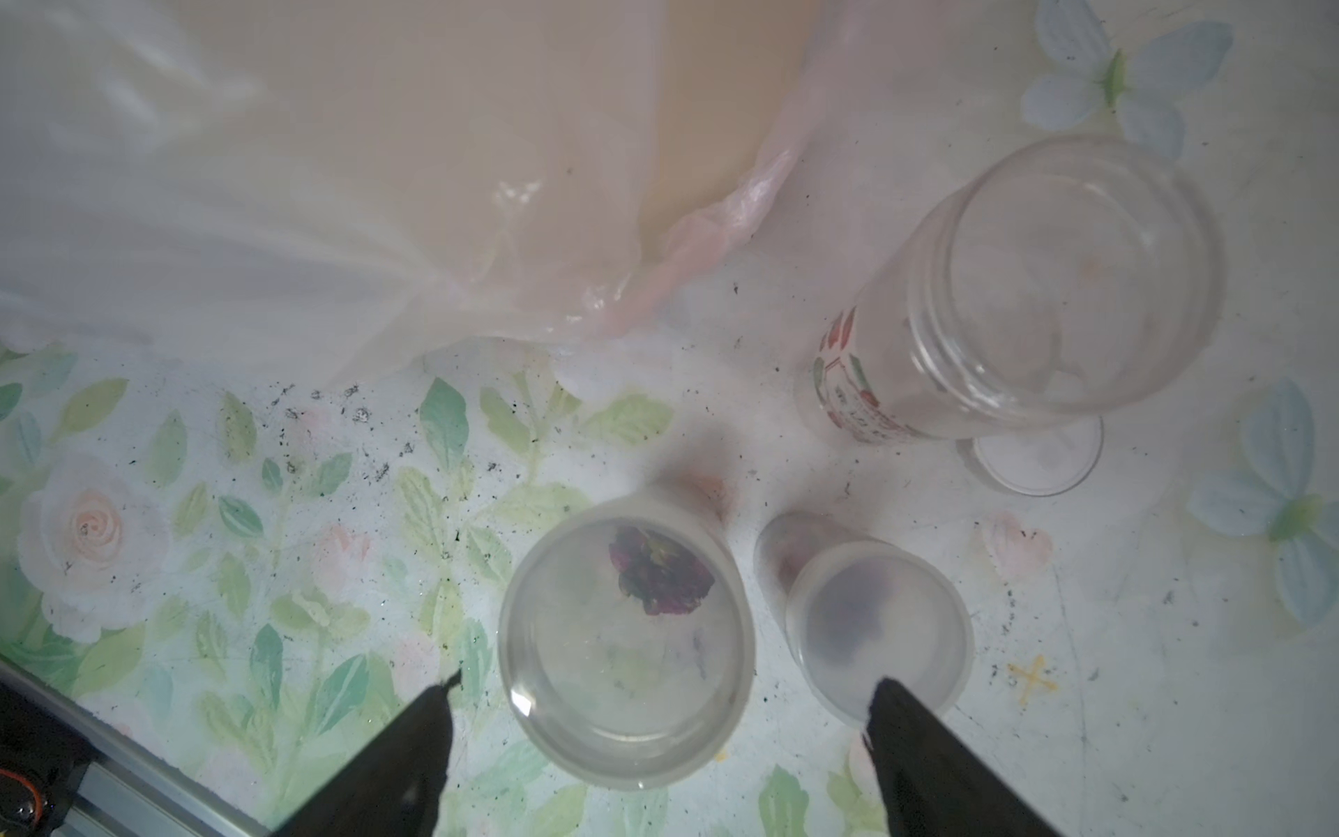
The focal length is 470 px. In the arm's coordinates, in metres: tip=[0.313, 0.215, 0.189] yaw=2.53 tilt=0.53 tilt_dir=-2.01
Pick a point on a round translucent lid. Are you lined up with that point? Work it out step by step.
Round translucent lid: at (621, 699)
Where the gripper would land: (661, 699)
Error right in the image ~ -0.009 m
Error up in the image ~ 0.000 m
Image right, in the arm's axes = (cos(yaw), sin(yaw)) = (cos(2.53), sin(2.53)) = (-0.819, 0.574)
Image up, in the arm's axes = (-sin(yaw), cos(yaw)) = (-0.574, -0.819)
Move = error right * image right + error up * image up = -0.009 * (-0.819, 0.574) + 0.000 * (-0.574, -0.819) = (0.007, -0.005) m
Target = tip + move = (0.313, 0.215) + (0.007, -0.005) = (0.320, 0.210) m
Length of the move = sqrt(0.007**2 + (-0.005)**2) = 0.009 m
Lined up (within 0.02 m)? 0.009 < 0.02, so yes
